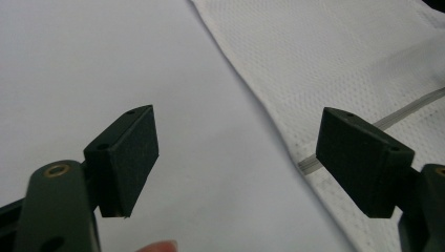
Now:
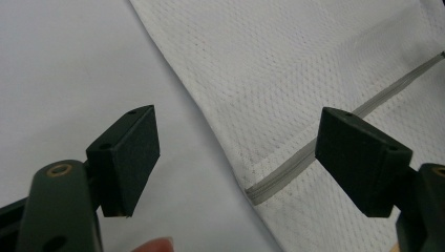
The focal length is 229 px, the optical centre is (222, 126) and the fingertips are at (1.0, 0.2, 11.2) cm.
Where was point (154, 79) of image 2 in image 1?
[228, 83]
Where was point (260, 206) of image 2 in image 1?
[310, 175]
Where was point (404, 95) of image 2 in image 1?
[435, 105]
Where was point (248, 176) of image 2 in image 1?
[300, 152]
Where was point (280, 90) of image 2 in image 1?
[322, 97]
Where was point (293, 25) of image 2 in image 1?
[330, 50]
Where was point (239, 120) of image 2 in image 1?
[291, 115]
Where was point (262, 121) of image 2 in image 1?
[309, 117]
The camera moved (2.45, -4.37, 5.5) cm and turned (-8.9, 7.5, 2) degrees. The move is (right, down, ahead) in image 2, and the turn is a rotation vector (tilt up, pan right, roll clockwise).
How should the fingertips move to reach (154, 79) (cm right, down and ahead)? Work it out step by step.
Match in image 1: (228, 83)
Lens distortion: small
With the camera's turn undone = (228, 83) rotated by (8.9, -7.5, -2) degrees = (195, 45)
Shift in x = 195 - 154 = 41 px
Pixels from centre = 195 - 222 = -27 px
Depth = (focal length * move right - pixels from centre * move ahead) / shift = (229 * 2.45 - (-27) * 5.5) / 41 = (561.05 - (-148.5)) / 41 = 709.55 / 41 = 17.3 cm
Right of the camera = (x - centre x) * depth / focal length = (154 - 222) * 17.3 / 229 = -5.1 cm
Down from the camera = (y - centre y) * depth / focal length = (79 - 126) * 17.3 / 229 = -3.6 cm
Offset = (right, down, depth) - fingertips = (-5.1, -3.6, 17.3) - (1.0, 0.2, 11.2) = (-6.1, -3.8, 6.1) cm
Between the fingers? no
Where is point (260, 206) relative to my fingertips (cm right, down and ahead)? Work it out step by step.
Match in image 1: (310, 175)
Lens distortion: small
With the camera's turn undone = (310, 175) rotated by (8.9, -7.5, -2) degrees = (277, 135)
Shift in y = 135 - 206 = -71 px
Pixels from centre = 135 - 126 = 9 px
Depth = (focal length * move down - pixels from centre * move ahead) / shift = (229 * (-4.37) - 9 * 5.5) / (-71) = (-1000.73 - 49.5) / (-71) = -1050.23 / (-71) = 14.8 cm
Right of the camera = (x - centre x) * depth / focal length = (260 - 222) * 14.8 / 229 = 2.5 cm
Down from the camera = (y - centre y) * depth / focal length = (206 - 126) * 14.8 / 229 = 5.2 cm
Offset = (right, down, depth) - fingertips = (2.5, 5.2, 14.8) - (1.0, 0.2, 11.2) = (1.5, 5.0, 3.6) cm
Between the fingers? no
